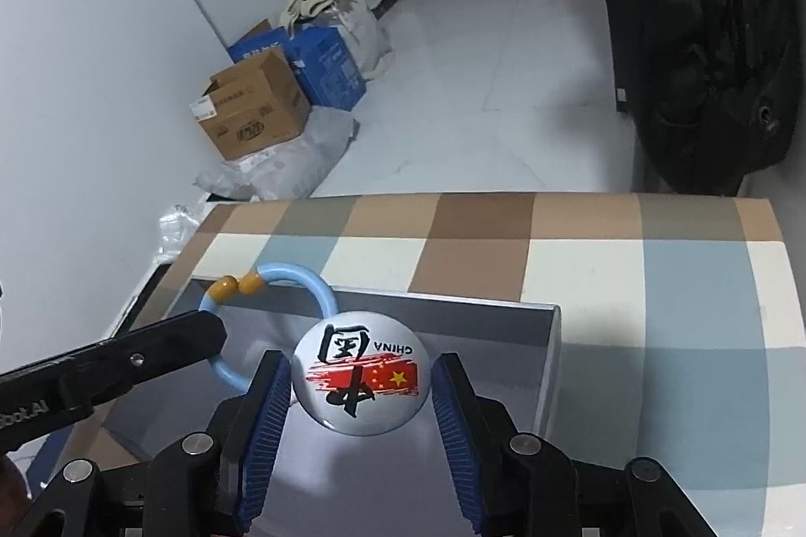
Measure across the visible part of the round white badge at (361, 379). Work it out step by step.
Actual size ≈ 3.7 cm
Edges: (361, 312), (361, 435)
Size in pixels = 435 − 312 = 123 px
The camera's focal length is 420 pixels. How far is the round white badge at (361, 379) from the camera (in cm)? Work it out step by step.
Distance = focal length × actual size / size in pixels = 420 × 3.7 / 123 = 12.6 cm
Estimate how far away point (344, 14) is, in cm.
125.7
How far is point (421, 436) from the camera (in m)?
0.156
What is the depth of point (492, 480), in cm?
6.9
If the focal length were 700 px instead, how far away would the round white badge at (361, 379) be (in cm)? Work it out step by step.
Distance = focal length × actual size / size in pixels = 700 × 3.7 / 123 = 21.1 cm
